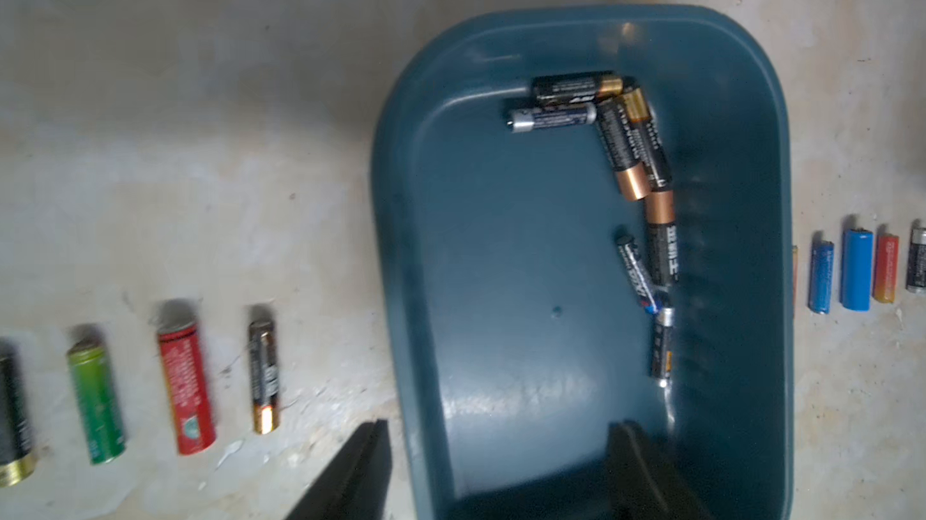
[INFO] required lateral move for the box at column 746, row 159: right
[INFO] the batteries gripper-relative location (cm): right by 5.9, then up by 1.2, then forward by 13.4
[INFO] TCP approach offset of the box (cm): 11.3
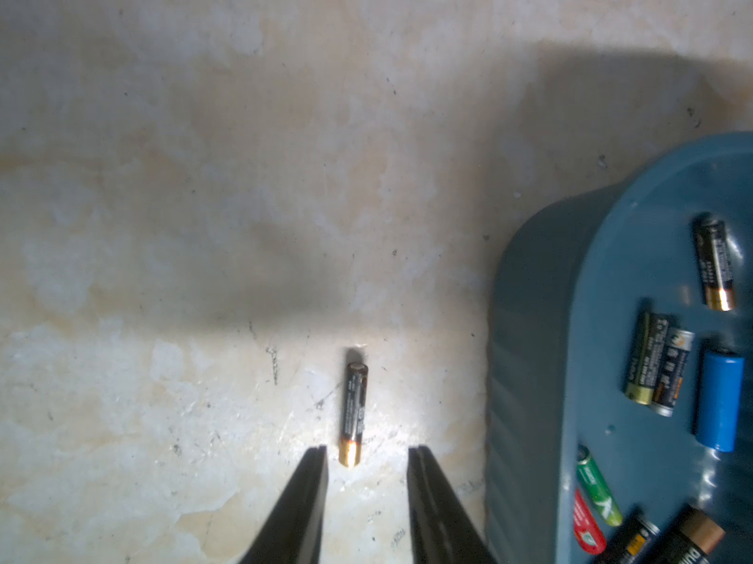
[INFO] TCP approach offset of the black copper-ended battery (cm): 3.8
